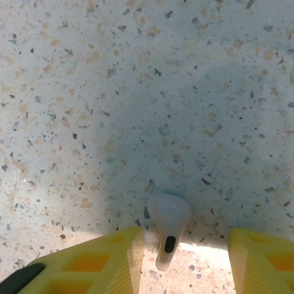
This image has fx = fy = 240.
**Question:** What vertical offset, in the gripper frame, lies between the pale earbud seen at (167, 226) and the gripper's approach axis? Use a full sentence.
**Answer:** To bring the jaws onto the pale earbud seen at (167, 226) vertically in the wrist view, the gripper should travel 0.010 meters up.

